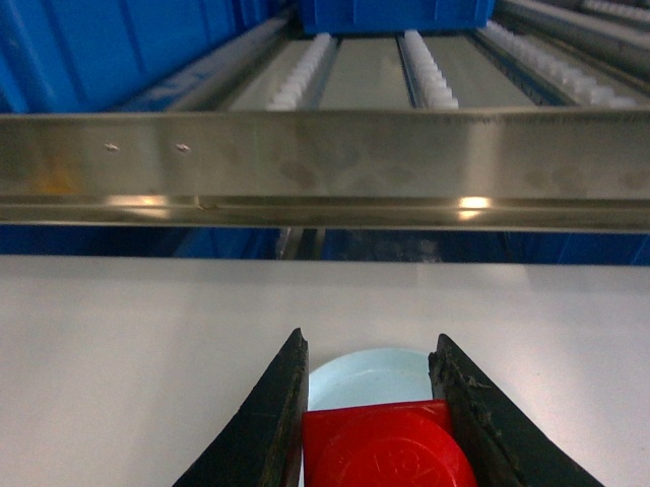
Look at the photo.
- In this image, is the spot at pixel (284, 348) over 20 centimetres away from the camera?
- No.
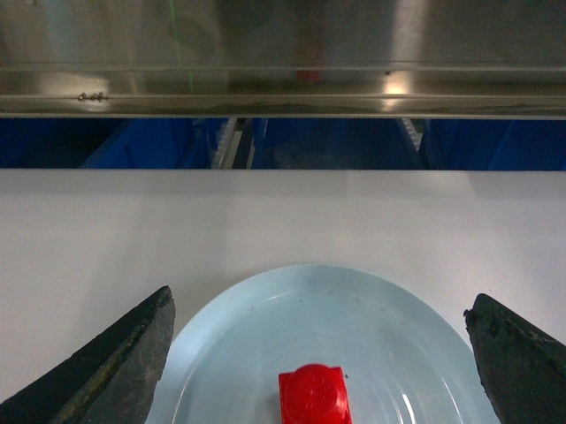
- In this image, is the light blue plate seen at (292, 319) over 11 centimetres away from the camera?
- Yes.
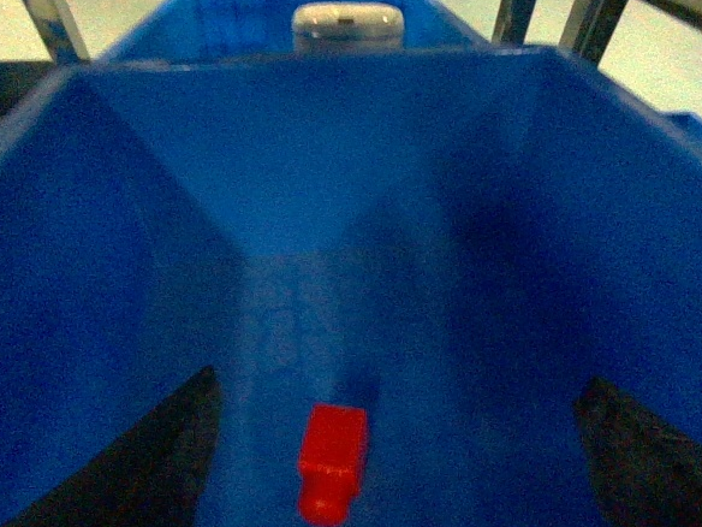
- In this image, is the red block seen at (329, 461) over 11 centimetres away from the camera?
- Yes.
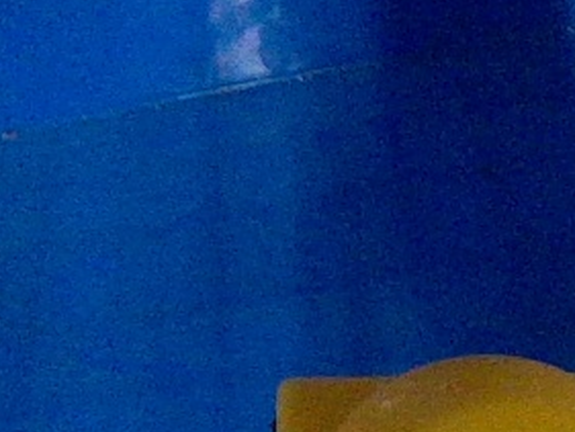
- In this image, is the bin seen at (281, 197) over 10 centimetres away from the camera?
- Yes.
